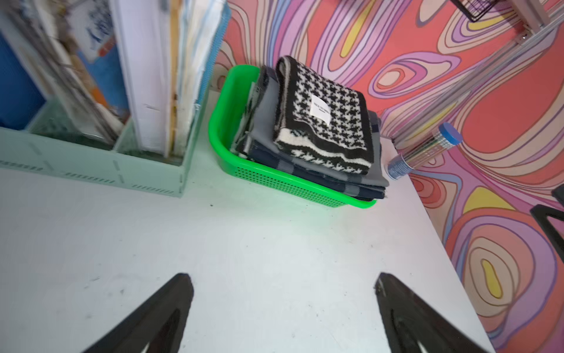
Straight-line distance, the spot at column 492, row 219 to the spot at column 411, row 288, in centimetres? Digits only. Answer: 34.5
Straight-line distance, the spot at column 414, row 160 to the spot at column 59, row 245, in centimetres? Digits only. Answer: 78.5
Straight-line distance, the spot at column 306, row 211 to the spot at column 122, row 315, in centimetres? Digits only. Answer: 33.7
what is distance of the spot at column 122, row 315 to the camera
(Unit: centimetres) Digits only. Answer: 24.7
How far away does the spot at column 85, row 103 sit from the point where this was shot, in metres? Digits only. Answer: 0.239
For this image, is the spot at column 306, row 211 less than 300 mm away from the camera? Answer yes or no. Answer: no
